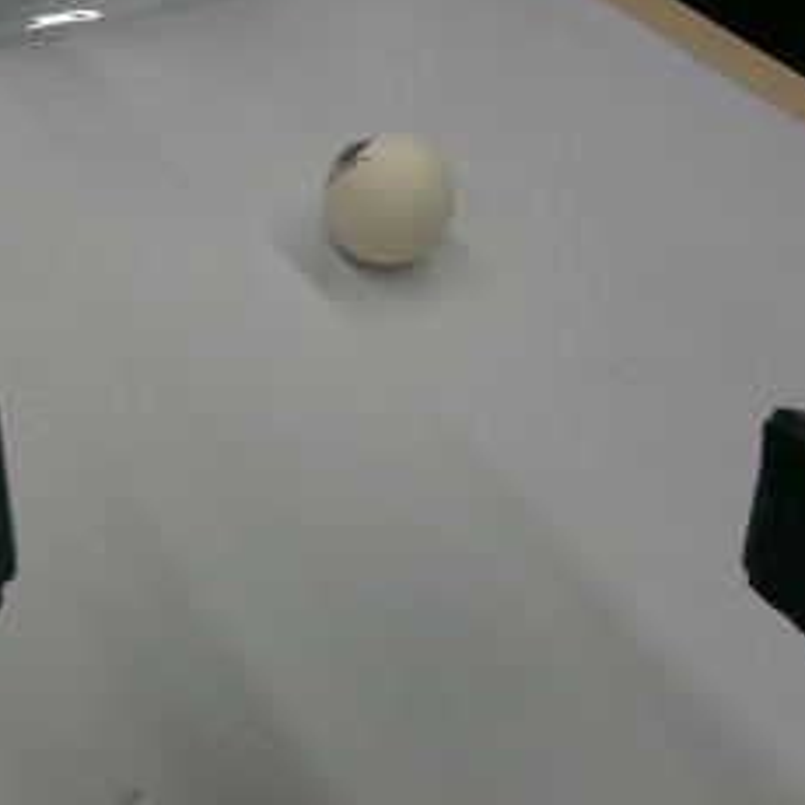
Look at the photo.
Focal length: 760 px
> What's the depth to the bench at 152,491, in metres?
0.182 m.
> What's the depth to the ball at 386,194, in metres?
0.216 m.
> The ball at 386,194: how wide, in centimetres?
3.7 cm.
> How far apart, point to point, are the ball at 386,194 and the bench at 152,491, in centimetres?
10.5 cm.
